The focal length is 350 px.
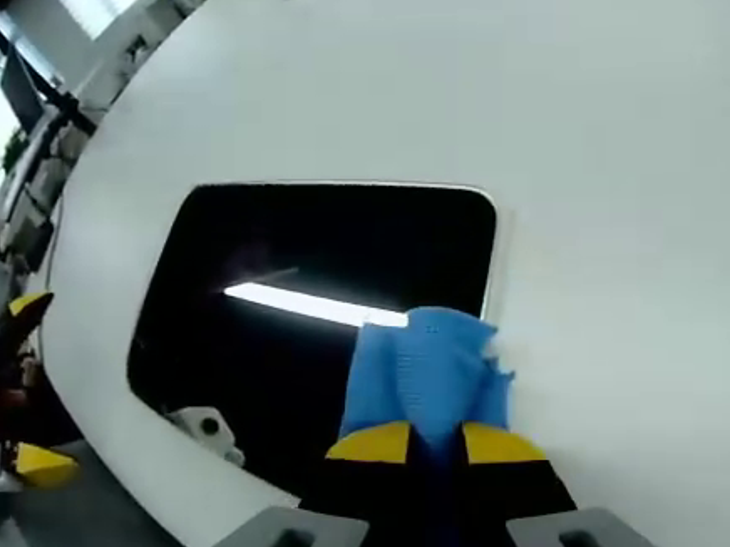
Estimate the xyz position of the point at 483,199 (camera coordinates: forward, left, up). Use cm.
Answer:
(15.2, -5.3, 3.4)

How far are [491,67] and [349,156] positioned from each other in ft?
0.367

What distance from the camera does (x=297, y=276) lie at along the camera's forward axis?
176 millimetres

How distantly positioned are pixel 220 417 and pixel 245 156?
0.592 ft

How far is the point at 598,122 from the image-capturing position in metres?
0.150

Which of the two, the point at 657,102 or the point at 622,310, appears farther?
the point at 657,102

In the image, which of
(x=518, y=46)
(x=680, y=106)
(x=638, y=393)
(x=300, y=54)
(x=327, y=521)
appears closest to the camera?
(x=327, y=521)

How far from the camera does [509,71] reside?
18.5 cm

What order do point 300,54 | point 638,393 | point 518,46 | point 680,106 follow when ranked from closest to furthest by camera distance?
point 638,393 → point 680,106 → point 518,46 → point 300,54

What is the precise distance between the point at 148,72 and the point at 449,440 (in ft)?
2.629

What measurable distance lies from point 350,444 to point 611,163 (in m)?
0.172

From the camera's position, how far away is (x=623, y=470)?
94 millimetres

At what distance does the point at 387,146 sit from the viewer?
0.638 ft

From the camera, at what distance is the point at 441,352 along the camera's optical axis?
0.358 feet

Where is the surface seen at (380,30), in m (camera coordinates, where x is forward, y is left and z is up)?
(0.254, -0.006, 0.210)

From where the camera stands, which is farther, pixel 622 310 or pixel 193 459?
pixel 193 459

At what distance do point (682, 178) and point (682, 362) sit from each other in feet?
0.316

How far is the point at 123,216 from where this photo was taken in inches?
11.93

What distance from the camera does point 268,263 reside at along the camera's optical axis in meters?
0.187

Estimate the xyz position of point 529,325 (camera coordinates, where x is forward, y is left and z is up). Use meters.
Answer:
(0.131, -0.066, -0.022)

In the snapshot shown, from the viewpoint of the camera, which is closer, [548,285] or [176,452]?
[548,285]

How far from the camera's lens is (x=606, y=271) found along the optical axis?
4.91 inches

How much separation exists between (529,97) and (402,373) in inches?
6.74
